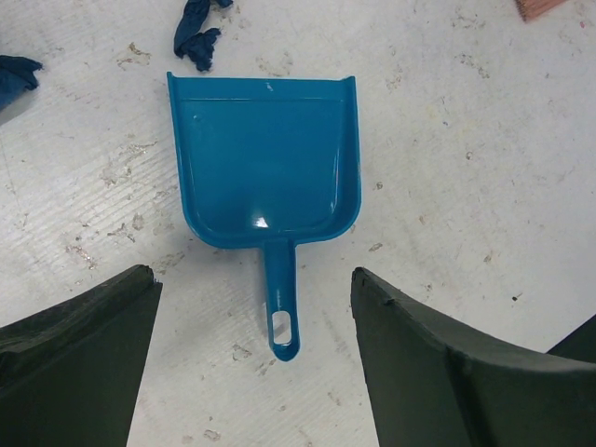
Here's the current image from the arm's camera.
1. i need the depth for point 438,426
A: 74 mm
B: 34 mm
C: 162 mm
A
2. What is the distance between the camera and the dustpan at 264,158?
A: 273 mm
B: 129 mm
A
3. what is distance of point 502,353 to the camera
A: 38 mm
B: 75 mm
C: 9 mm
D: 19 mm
B
